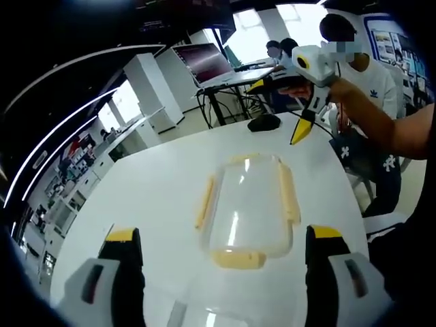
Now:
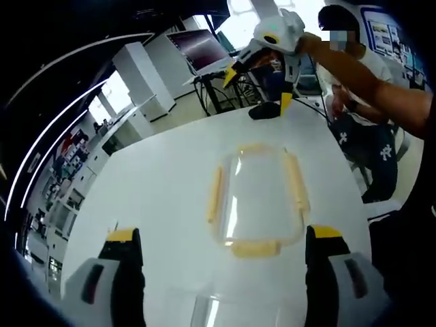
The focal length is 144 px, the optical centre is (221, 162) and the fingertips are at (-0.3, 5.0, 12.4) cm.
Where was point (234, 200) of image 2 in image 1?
[223, 208]
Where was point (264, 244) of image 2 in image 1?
[247, 255]
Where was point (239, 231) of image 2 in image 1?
[225, 239]
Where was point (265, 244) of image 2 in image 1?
[248, 254]
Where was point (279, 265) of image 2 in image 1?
[262, 278]
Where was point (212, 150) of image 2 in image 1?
[208, 161]
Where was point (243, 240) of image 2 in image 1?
[227, 249]
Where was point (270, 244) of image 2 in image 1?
[253, 254]
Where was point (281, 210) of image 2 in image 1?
[270, 220]
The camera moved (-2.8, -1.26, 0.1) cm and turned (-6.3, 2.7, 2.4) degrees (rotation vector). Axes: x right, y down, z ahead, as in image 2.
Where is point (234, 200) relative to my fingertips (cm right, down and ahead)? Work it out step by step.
Same point in image 1: (223, 208)
Lens distortion: small
Corrected for the turn = (223, 208) rotated by (6.3, -2.7, -2.4) degrees = (218, 191)
Parallax in x = 218 - 234 = -16 px
Pixels from centre = 218 - 221 = -3 px
Depth = (focal length * move right - pixels from centre * move ahead) / parallax = (144 * (-2.8) - (-3) * 0.1) / (-16) = (-403.2 - (-0.3)) / (-16) = -402.9 / (-16) = 25.2 cm
Right of the camera ≈ 2.2 cm
Down from the camera ≈ 6.8 cm
Offset = (right, down, depth) - fingertips = (2.2, 6.8, 25.2) - (-0.3, 5.0, 12.4) = (2.5, 1.8, 12.8) cm
Is that point where the fingertips would close? no
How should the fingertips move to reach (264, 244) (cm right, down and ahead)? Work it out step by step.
Same point in image 1: (247, 255)
Lens distortion: too large to triangulate
Depth ≈ 16.7 cm
Right of the camera ≈ 5.8 cm
Down from the camera ≈ 11.2 cm
Offset = (right, down, depth) - fingertips = (5.8, 11.2, 16.7) - (-0.3, 5.0, 12.4) = (6.1, 6.2, 4.3) cm
Is that point where the fingertips would close? no
